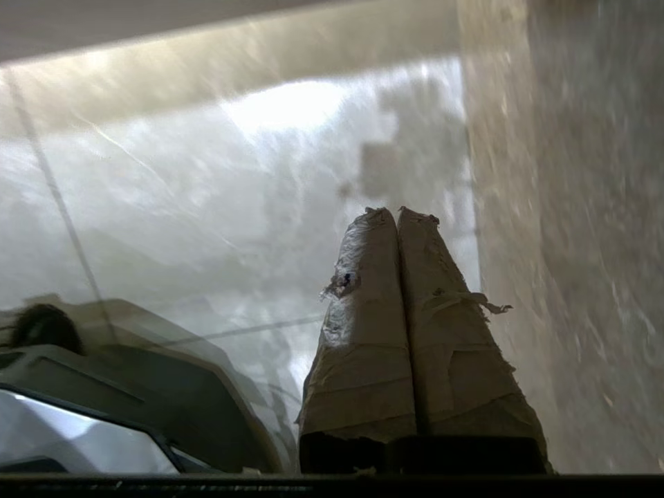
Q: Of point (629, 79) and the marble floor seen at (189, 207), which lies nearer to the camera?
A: Point (629, 79).
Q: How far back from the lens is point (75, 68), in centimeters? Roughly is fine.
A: About 57 cm.
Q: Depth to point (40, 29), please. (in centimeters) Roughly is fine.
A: About 31 cm.
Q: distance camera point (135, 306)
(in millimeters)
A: About 692 mm.
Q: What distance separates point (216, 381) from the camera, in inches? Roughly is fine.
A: About 27 in.
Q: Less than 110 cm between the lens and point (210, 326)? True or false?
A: True.
